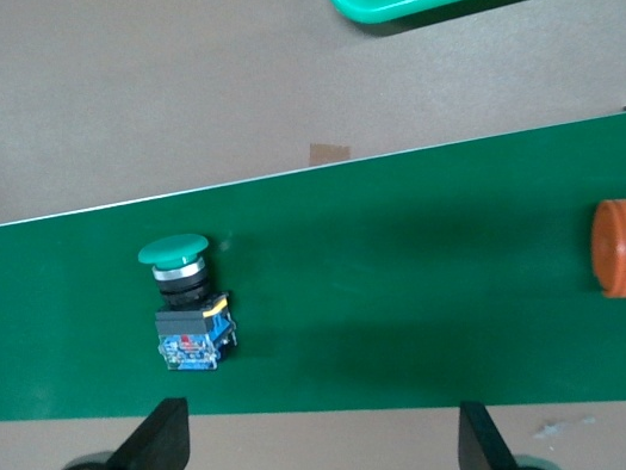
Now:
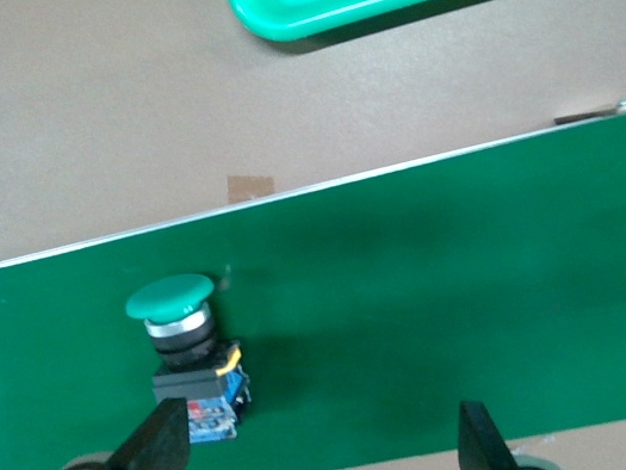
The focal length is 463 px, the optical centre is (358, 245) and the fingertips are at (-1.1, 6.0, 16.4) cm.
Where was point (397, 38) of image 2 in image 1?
[475, 24]
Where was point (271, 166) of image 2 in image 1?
[349, 137]
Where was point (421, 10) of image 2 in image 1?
out of view
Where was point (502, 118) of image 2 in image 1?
[570, 104]
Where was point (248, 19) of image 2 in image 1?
[340, 3]
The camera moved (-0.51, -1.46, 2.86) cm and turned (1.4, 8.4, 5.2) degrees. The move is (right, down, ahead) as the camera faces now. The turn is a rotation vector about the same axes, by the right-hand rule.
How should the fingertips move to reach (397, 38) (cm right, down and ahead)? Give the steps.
Match in image 1: (475, 24)
Lens distortion: small
Corrected for the turn = (475, 24) rotated by (-1.4, -8.4, -5.2) degrees = (385, 36)
Shift in x = 385 − 397 = -12 px
Pixels from centre = 385 − 358 = 27 px
Depth = (focal length × move right − pixels from centre × move ahead) ÷ shift = (463 × (-0.51) − 27 × 2.86) ÷ (-12) = (-236.13 − 77.22) ÷ (-12) = -313.35 ÷ (-12) = 26.1 cm
Right of the camera = (x − centre x) × depth ÷ focal length = (397 − 358) × 26.1 ÷ 463 = 2.2 cm
Down from the camera = (y − centre y) × depth ÷ focal length = (38 − 245) × 26.1 ÷ 463 = -11.7 cm
Offset = (right, down, depth) − fingertips = (2.2, -11.7, 26.1) − (-1.1, 6.0, 16.4) = (3.3, -17.7, 9.7) cm
If I closed now, would that point be between the fingertips? no
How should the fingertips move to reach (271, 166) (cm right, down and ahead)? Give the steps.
Match in image 1: (349, 137)
Lens distortion: small
Corrected for the turn = (349, 137) rotated by (-1.4, -8.4, -5.2) degrees = (271, 152)
Shift in y = 152 − 166 = -14 px
Pixels from centre = 152 − 245 = -93 px
Depth = (focal length × move down − pixels from centre × move ahead) ÷ shift = (463 × (-1.46) − (-93) × 2.86) ÷ (-14) = (-675.98 − (-265.98)) ÷ (-14) = -410 ÷ (-14) = 29.3 cm
Right of the camera = (x − centre x) × depth ÷ focal length = (271 − 358) × 29.3 ÷ 463 = -5.5 cm
Down from the camera = (y − centre y) × depth ÷ focal length = (166 − 245) × 29.3 ÷ 463 = -5.0 cm
Offset = (right, down, depth) − fingertips = (-5.5, -5.0, 29.3) − (-1.1, 6.0, 16.4) = (-4.4, -11.0, 12.9) cm
If I closed now, would that point be between the fingertips? no
